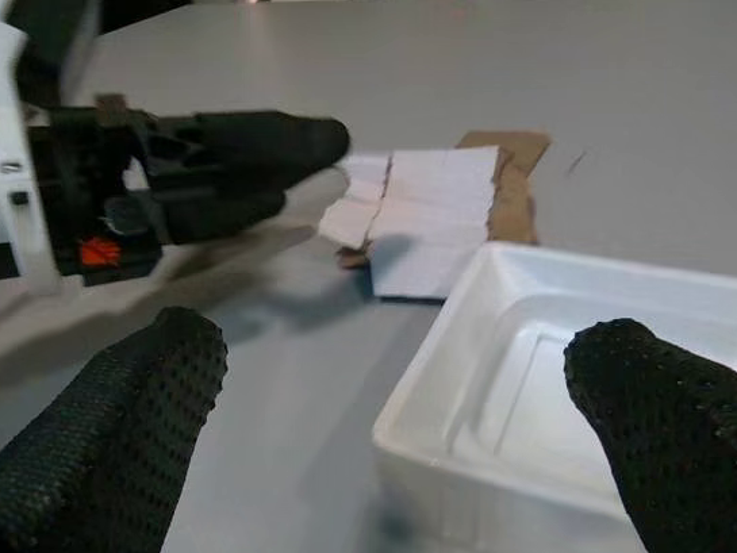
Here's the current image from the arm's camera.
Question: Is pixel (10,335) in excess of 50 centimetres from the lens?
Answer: no

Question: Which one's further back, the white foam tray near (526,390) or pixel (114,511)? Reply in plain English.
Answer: For the white foam tray near (526,390) versus pixel (114,511), the deeper object is the white foam tray near (526,390).

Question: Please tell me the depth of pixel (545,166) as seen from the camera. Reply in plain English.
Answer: The depth of pixel (545,166) is 32.9 centimetres.

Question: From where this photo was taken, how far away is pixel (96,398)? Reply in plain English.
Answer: Pixel (96,398) sits 6.8 centimetres from the camera.

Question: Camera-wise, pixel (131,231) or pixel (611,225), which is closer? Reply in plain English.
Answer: Checking pixel (131,231) against pixel (611,225), the one with less depth is pixel (131,231).

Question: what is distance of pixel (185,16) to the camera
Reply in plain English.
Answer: The distance from the camera to pixel (185,16) comes out to 84.6 centimetres.

